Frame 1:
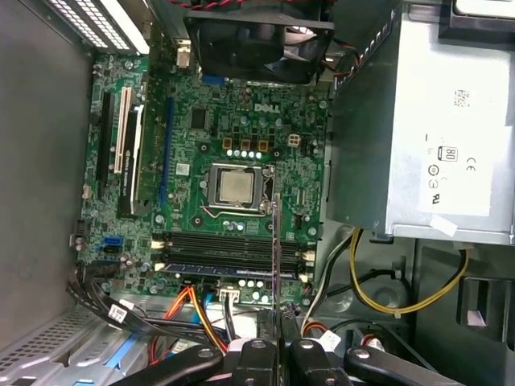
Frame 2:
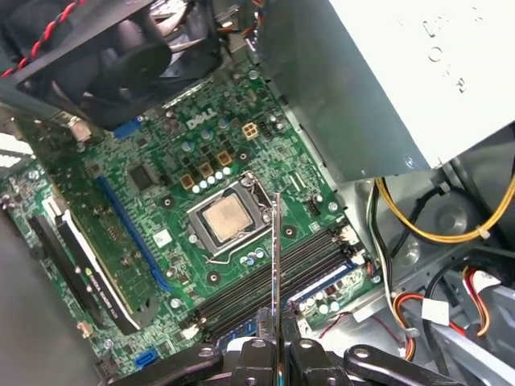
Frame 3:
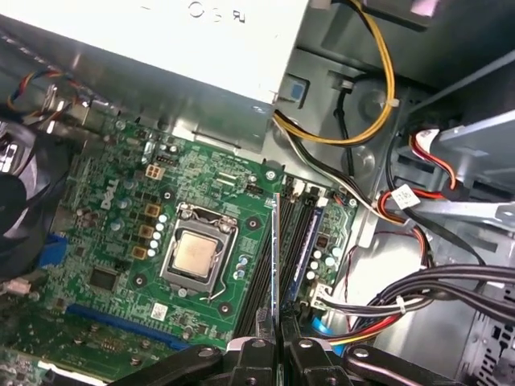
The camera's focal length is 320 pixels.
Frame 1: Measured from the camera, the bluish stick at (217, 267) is 0.317 m away.
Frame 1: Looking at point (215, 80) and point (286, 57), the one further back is point (215, 80).
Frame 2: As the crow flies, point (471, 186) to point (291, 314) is 0.230 m.
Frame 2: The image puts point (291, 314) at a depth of 0.141 m.
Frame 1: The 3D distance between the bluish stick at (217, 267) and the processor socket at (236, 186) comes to 0.082 m.
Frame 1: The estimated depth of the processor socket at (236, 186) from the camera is 0.321 m.
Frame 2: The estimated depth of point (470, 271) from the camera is 0.231 m.
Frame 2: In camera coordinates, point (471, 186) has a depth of 0.279 m.
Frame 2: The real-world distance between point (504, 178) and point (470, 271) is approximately 0.074 m.
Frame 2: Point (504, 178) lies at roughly 0.234 m from the camera.
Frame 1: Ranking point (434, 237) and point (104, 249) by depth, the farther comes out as point (104, 249).
